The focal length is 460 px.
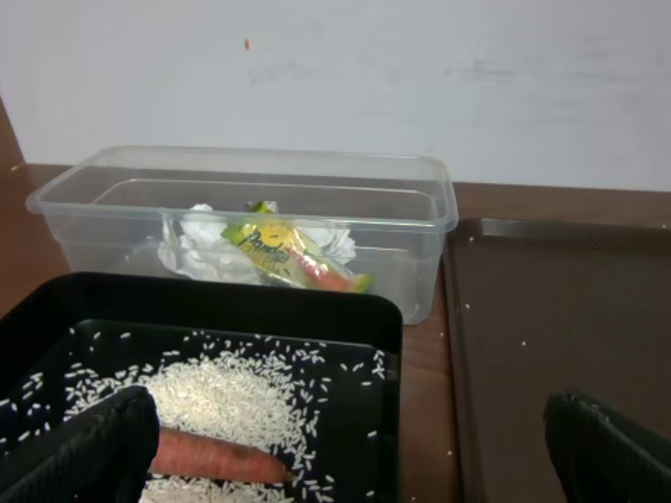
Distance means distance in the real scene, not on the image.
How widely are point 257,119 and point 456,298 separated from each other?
14.47 inches

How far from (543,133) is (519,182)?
0.07 m

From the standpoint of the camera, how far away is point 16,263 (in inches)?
17.96

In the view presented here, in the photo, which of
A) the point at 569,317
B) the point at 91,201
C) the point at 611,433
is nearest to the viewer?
the point at 611,433

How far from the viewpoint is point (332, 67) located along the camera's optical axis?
555mm

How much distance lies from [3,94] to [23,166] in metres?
0.10

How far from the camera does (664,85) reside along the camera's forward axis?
1.691ft

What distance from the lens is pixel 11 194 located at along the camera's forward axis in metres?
0.59

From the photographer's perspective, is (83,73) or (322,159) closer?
(322,159)

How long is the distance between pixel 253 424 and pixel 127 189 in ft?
0.95

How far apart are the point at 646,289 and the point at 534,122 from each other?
0.26 meters

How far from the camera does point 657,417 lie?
0.28 m

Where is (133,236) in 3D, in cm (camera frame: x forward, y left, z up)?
(36.5, 16.0, 1.2)

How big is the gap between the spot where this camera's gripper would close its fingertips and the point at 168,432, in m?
0.21

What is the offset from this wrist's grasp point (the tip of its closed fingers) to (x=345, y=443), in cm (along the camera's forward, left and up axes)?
(17.7, -0.4, -8.2)

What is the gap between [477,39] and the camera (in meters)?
0.52

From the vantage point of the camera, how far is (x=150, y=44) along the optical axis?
1.862ft

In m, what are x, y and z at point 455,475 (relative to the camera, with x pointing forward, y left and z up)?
(0.256, -0.069, -0.129)

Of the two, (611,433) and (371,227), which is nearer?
(611,433)

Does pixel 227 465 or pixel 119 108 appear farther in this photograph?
pixel 119 108

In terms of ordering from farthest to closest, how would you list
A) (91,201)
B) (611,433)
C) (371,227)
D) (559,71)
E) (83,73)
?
(83,73), (559,71), (91,201), (371,227), (611,433)

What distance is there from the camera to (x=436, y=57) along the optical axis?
1.749 ft

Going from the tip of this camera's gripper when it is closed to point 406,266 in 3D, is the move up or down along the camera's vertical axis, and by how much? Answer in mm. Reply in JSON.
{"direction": "up", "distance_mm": 23}

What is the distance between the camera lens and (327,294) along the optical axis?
0.33 meters

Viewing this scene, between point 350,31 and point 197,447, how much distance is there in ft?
1.54

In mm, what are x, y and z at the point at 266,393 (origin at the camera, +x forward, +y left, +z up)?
(305, 46, -95)

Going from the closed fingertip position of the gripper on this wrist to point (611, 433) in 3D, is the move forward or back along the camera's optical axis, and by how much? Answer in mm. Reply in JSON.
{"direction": "back", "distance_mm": 22}
